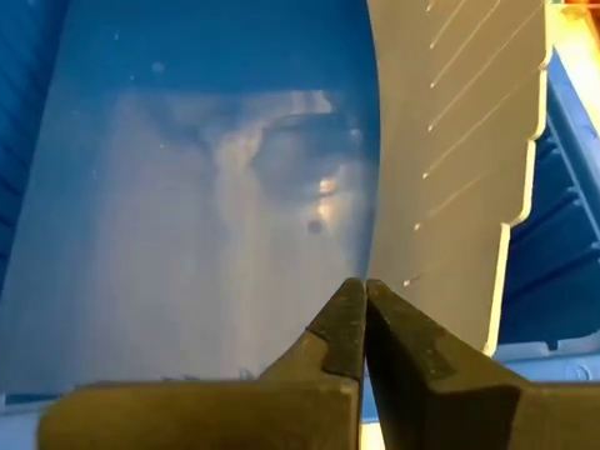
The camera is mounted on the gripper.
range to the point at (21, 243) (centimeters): 36
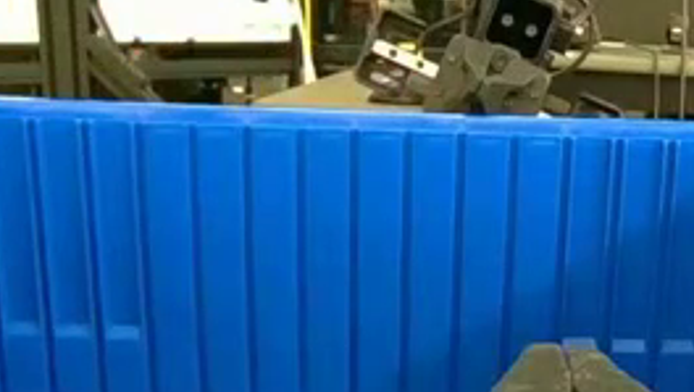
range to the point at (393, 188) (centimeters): 37
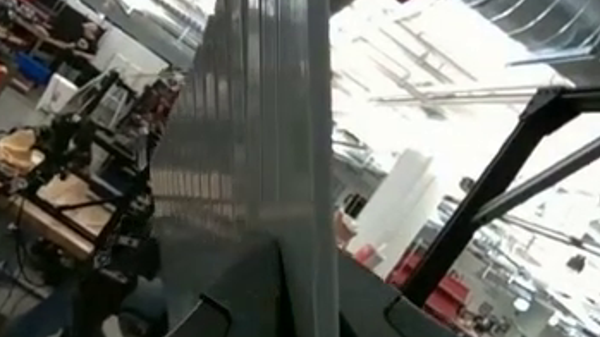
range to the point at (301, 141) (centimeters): 8
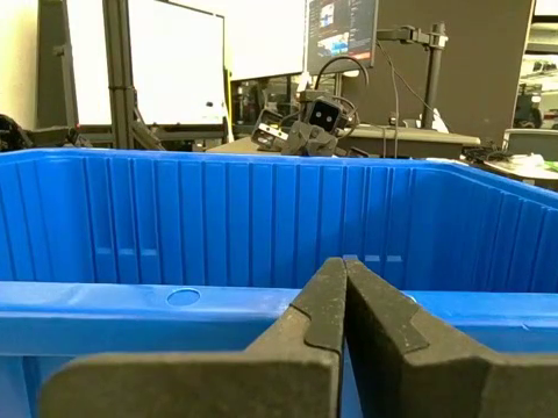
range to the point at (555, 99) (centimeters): 331
